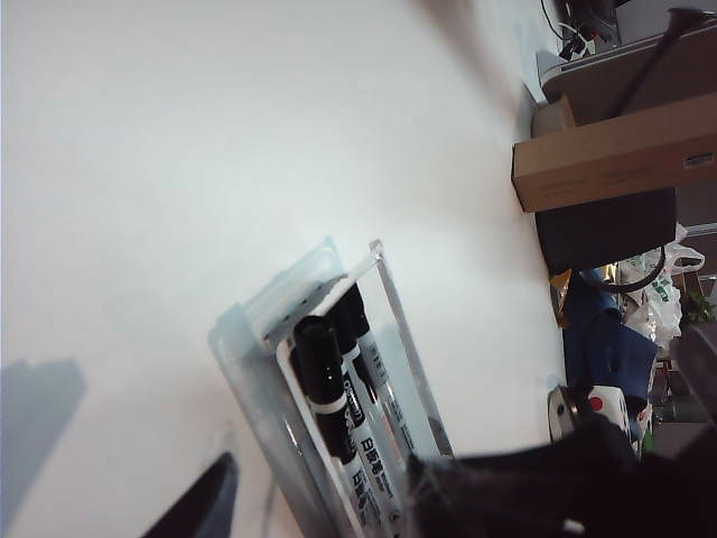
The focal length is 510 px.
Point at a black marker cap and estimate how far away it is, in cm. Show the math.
Pixel: (319, 359)
Edges: (313, 316), (325, 403)
Span in pixels = sqrt((325 - 313)^2 + (403 - 316)^2) = 88 px
Actual span ≈ 3.3 cm
Depth = focal length * actual span / span in pixels = 510 * 3.3 / 88 = 19.1 cm
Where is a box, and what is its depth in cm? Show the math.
Pixel: (661, 146)
Edges: (610, 118), (625, 194)
Span in pixels = sqrt((625 - 610)^2 + (194 - 118)^2) = 77 px
Actual span ≈ 9.0 cm
Depth = focal length * actual span / span in pixels = 510 * 9.0 / 77 = 59.6 cm
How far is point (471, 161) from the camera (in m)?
0.497
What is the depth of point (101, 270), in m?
0.165
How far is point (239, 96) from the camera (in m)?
0.230
